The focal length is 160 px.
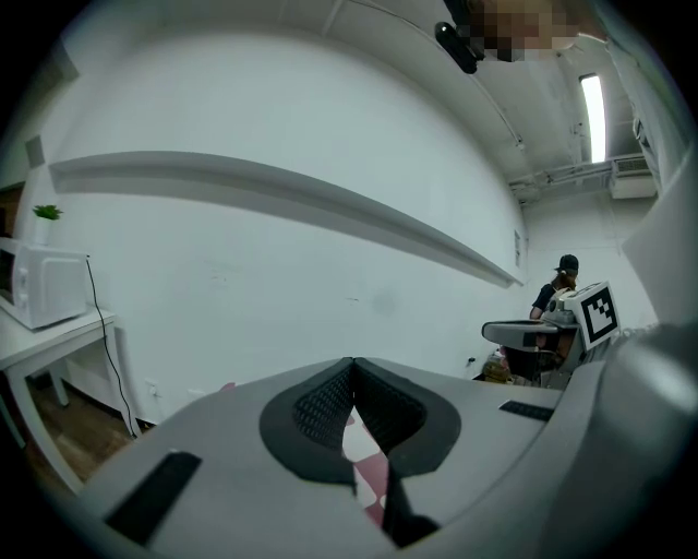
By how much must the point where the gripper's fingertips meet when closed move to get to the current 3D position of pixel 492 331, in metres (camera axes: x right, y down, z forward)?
(0.185, 0.019, 0.067)

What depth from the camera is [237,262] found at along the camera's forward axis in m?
0.638

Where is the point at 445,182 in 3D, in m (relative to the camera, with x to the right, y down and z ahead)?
(0.680, -0.684, 0.983)

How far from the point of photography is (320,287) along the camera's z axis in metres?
0.801

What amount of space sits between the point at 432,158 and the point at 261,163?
108.0 cm

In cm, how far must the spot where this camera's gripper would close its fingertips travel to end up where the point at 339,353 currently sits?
82.8

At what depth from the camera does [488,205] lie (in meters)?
1.308

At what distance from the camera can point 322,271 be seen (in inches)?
31.60

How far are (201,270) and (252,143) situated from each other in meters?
0.576

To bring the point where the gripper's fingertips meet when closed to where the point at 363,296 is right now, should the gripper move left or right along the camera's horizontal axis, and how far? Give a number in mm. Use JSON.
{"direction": "right", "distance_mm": 66}

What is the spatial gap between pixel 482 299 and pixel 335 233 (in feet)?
5.899

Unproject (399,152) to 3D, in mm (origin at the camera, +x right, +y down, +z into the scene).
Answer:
(290, -743, 808)

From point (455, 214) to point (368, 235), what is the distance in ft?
2.304

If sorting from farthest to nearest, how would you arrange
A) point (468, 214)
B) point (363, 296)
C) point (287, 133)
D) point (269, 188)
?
point (468, 214), point (363, 296), point (269, 188), point (287, 133)

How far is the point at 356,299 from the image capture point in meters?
0.886

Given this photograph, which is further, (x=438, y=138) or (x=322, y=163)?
(x=438, y=138)

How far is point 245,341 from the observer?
655 mm

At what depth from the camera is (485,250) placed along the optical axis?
4.114 ft

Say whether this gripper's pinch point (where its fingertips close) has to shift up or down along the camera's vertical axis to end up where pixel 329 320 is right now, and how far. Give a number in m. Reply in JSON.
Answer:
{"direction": "down", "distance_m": 0.163}

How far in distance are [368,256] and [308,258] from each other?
1.090 feet

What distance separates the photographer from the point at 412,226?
965mm

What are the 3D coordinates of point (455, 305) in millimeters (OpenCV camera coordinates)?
(926, 237, 1299)

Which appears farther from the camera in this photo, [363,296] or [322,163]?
[363,296]

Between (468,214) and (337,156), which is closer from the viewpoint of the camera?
(337,156)

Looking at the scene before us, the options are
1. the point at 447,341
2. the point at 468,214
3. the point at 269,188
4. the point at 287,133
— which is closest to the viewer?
the point at 287,133

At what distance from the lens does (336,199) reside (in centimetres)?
77.9

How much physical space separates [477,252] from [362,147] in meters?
1.194
